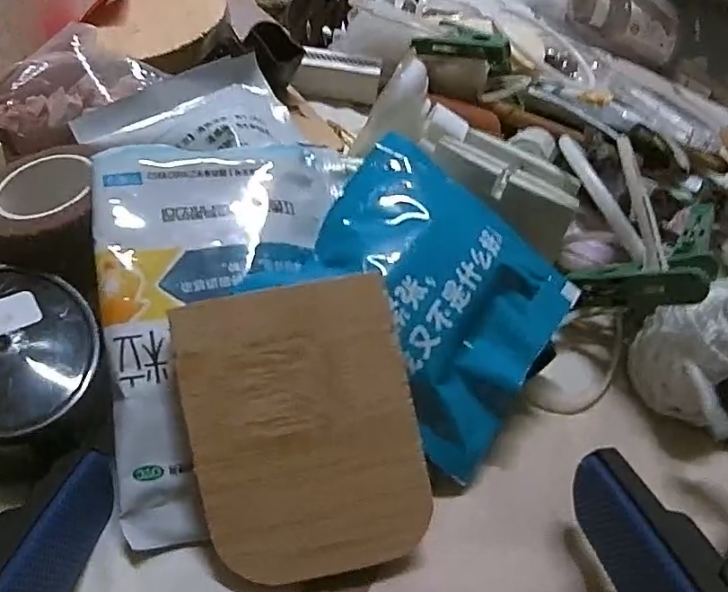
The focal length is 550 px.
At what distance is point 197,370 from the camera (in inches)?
3.76

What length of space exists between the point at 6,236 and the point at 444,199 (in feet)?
0.346

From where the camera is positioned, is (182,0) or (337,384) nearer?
(337,384)

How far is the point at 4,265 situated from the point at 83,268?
0.020m

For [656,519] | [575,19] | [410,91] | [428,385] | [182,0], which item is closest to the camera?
[656,519]

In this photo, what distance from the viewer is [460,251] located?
0.409ft

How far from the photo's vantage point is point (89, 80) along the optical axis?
153 millimetres

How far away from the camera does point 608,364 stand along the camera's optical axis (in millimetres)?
160

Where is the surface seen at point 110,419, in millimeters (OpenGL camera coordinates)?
(-50, -25, -100)

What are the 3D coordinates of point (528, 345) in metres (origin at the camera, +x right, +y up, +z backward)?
(0.039, -0.012, -0.128)

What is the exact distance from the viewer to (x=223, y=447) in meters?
0.093

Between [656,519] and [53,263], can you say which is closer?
[656,519]

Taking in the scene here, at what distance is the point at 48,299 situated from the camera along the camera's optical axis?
105mm

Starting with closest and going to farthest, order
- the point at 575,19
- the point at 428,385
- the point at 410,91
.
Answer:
the point at 428,385, the point at 410,91, the point at 575,19

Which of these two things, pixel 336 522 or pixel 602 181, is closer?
pixel 336 522

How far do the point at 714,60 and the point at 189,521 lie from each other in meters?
0.771

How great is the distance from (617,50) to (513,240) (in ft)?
1.959

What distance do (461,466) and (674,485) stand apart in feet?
0.223

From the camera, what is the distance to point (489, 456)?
0.125 meters

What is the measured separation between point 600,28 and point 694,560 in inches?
26.47

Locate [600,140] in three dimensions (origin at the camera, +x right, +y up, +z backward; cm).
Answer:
(10.1, 6.6, -21.4)

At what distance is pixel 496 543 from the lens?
0.354ft

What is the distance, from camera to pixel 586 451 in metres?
0.133
